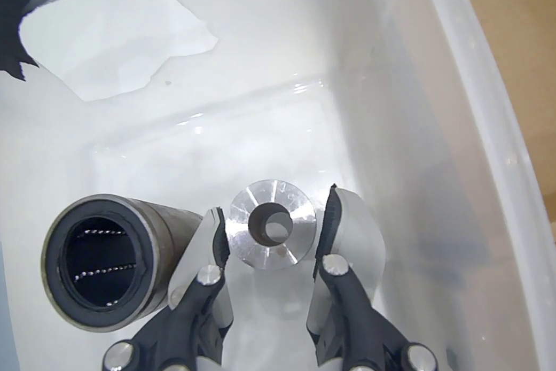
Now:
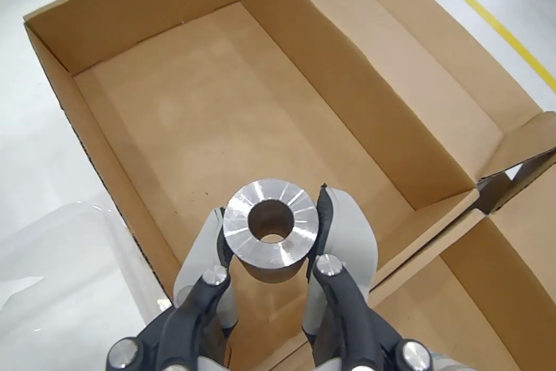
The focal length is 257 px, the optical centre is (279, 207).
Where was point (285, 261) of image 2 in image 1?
moved
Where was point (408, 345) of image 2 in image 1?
on the gripper
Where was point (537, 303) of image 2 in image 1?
out of view
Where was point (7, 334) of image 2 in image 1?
[135, 141]
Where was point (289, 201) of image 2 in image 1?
moved
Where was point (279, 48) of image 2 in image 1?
out of view
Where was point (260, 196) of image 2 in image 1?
moved
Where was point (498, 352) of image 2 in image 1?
out of view
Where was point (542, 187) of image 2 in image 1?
out of view
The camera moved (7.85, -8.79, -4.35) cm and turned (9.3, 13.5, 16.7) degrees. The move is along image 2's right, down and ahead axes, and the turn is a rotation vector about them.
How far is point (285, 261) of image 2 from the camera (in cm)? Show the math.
In image 1: it moved, so can't triangulate
Depth ≈ 9.9 cm
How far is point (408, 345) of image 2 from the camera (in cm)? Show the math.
In image 1: it moves with the camera, so can't triangulate
Depth ≈ 7.0 cm
